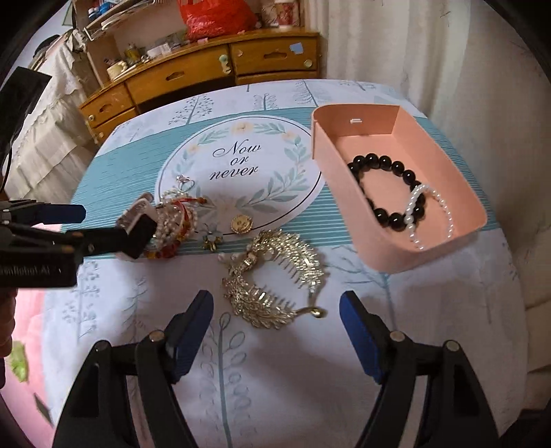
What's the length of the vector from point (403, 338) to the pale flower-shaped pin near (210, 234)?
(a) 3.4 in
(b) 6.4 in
b
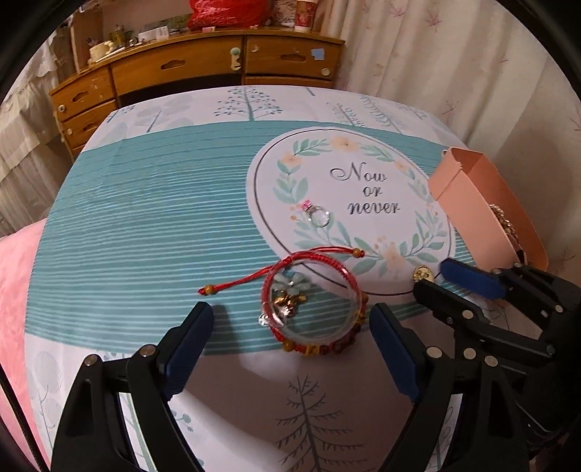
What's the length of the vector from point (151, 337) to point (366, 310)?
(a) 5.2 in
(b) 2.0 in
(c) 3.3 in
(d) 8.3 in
a
